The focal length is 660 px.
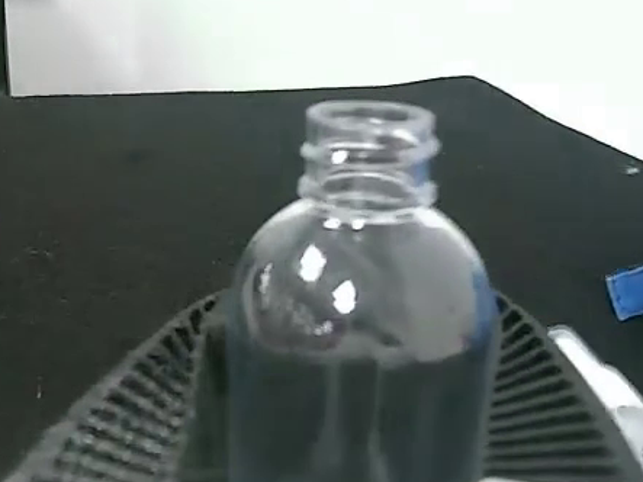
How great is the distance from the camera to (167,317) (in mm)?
219

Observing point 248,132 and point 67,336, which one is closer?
point 67,336

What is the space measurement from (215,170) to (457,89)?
25.4cm

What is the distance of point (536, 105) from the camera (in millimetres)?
518

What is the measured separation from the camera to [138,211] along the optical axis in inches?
10.89

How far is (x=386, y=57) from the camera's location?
0.668 m

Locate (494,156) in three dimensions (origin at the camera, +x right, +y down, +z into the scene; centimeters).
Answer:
(10.4, -5.1, 39.3)

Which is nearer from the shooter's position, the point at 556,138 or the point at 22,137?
the point at 22,137

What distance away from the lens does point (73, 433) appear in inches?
3.62

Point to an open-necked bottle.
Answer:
[356, 331]

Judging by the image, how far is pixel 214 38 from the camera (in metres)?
1.025

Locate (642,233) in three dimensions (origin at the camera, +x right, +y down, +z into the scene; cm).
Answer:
(15.8, -0.4, 32.7)

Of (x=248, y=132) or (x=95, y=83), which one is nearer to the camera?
(x=248, y=132)

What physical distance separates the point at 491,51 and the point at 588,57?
0.314 ft

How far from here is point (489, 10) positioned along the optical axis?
0.544 metres

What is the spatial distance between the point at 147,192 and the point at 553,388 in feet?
0.739

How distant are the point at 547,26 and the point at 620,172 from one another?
0.528ft

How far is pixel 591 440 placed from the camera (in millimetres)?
92
